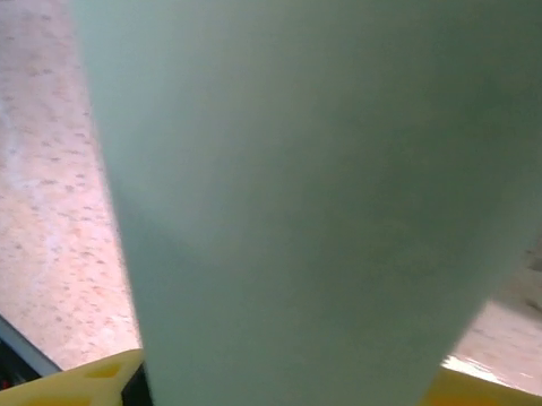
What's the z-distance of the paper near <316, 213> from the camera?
5.2 cm

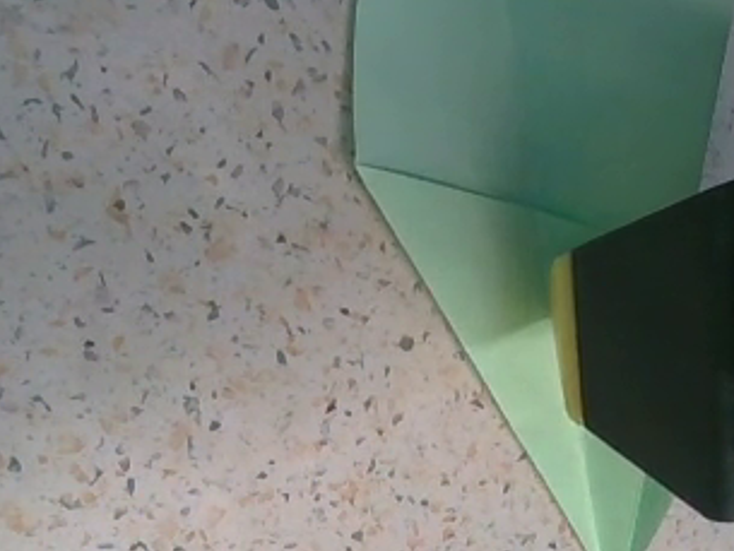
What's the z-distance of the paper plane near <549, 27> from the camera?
22.8 cm

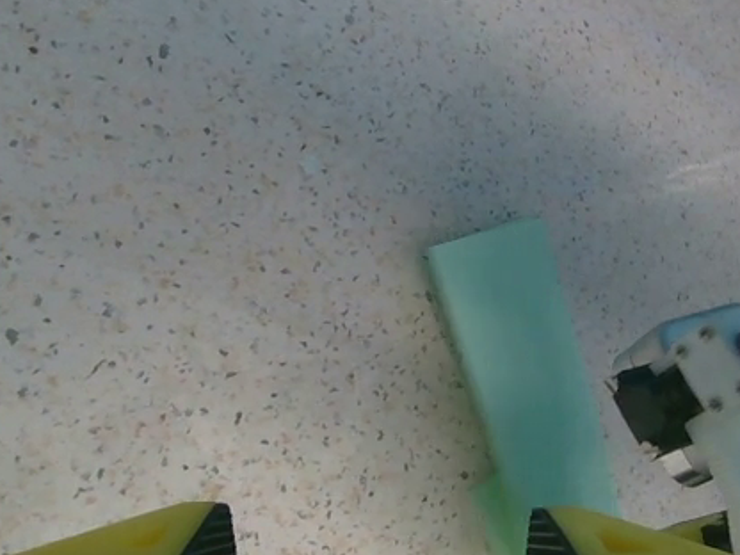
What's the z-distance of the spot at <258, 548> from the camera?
22.4 cm

